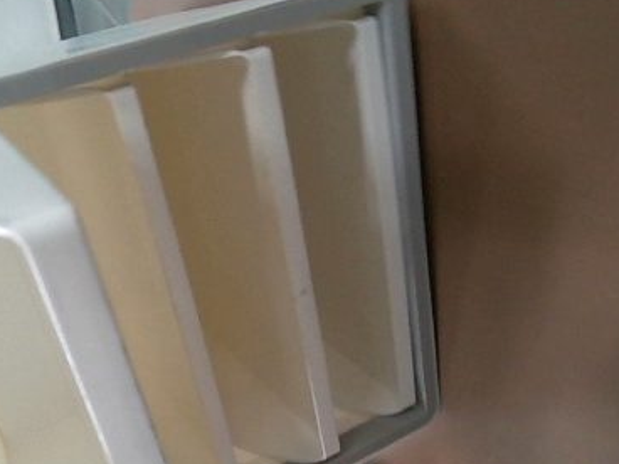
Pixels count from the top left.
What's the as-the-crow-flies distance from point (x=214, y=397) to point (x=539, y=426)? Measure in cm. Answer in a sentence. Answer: It's about 18.0 cm.
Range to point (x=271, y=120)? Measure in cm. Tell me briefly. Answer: Maybe 33.2 cm.
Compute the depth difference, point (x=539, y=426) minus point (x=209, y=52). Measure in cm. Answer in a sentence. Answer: Point (x=539, y=426) is farther by 4.9 cm.
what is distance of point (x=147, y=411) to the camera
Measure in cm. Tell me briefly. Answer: Maybe 19.3 cm.
